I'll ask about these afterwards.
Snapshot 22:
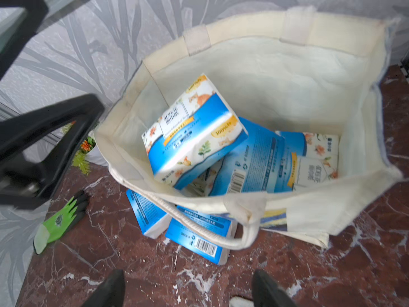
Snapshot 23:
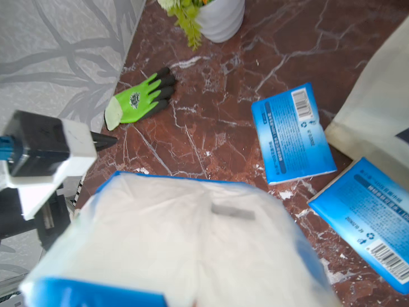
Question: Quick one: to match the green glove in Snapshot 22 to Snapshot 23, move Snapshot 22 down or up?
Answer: up

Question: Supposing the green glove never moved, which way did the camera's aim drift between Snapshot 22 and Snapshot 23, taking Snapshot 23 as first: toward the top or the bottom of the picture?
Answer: the top

